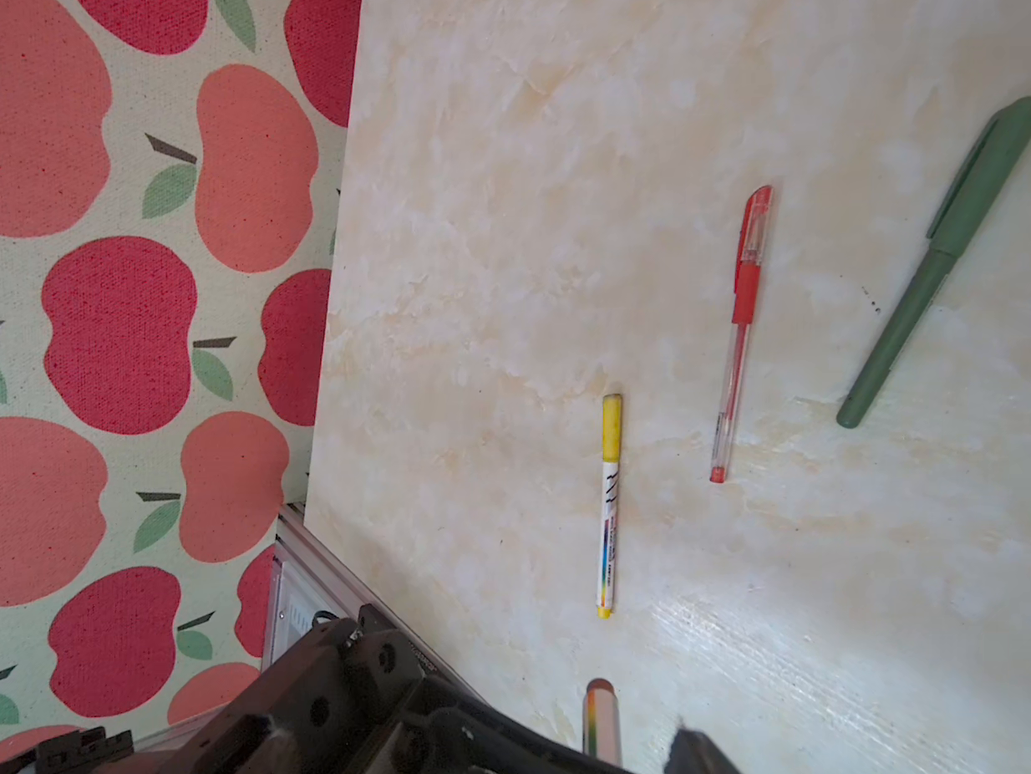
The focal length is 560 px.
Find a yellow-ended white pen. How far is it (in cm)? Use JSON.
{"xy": [611, 402], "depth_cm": 36.7}
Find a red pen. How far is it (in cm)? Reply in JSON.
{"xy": [750, 249], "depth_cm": 30.3}
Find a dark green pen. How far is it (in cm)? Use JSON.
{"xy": [989, 162], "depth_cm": 23.4}
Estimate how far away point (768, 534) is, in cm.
31.0
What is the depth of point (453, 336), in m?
0.484
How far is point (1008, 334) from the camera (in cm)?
23.9
